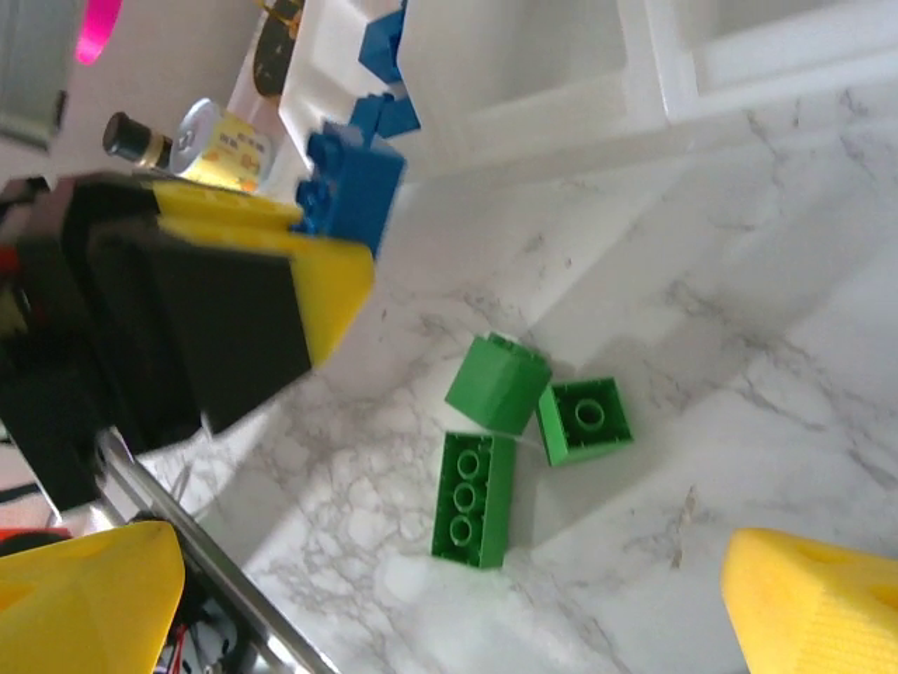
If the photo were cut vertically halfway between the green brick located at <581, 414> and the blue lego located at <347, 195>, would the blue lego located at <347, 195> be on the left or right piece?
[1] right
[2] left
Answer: 2
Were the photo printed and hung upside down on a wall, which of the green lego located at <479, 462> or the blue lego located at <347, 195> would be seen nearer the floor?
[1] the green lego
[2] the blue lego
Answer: 2
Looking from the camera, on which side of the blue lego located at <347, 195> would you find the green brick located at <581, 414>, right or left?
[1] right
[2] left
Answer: 1
